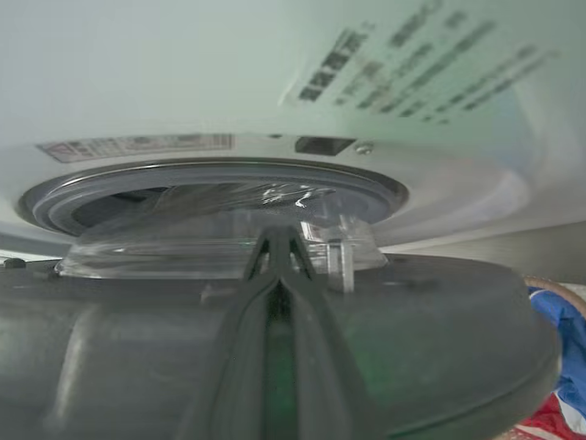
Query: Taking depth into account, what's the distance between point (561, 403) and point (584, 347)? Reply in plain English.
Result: Roughly 71 mm in a straight line.
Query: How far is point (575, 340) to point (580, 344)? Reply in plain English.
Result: Around 7 mm.
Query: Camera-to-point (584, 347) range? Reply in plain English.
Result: That's 359 mm.
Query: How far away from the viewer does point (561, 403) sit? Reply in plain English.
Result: Looks like 361 mm.
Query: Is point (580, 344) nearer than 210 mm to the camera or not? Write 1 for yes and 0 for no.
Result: 0
